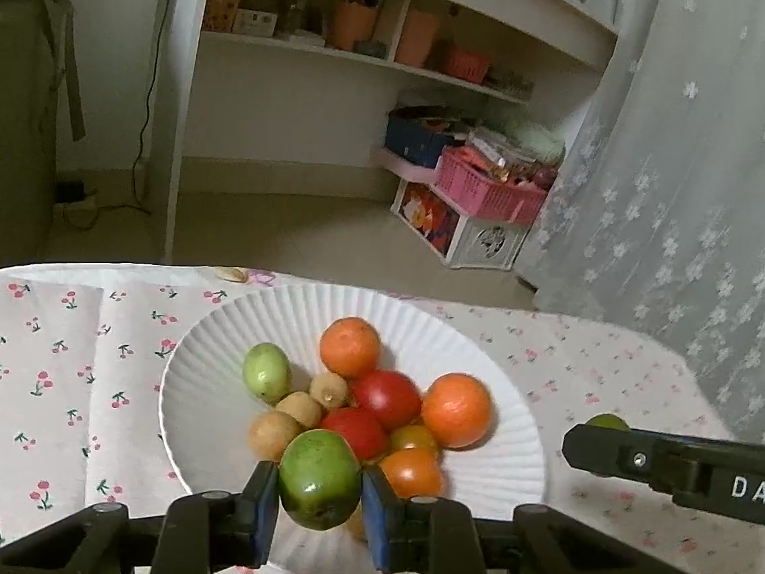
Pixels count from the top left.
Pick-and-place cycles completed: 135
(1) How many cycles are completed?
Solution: 135 cycles
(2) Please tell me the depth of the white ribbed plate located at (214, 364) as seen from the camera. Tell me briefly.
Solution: Somewhere near 26.9 cm.
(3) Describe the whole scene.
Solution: A black gripper holds a round green fruit above a white ribbed plate with red, orange, tan and green fruit or vegetables. The plate sits on a white tablecloth with a small cherry print. Behind the table are shelves with containers, stacked baskets and boxes on the floor, and a pale curtain with a flower pattern.
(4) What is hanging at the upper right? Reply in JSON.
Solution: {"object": "pale curtain with white flowers"}
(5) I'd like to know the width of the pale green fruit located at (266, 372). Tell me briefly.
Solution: I'd say 2.7 cm.
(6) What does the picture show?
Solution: A gripper holds a green fruit over a white plate of assorted fruit on a patterned tablecloth.
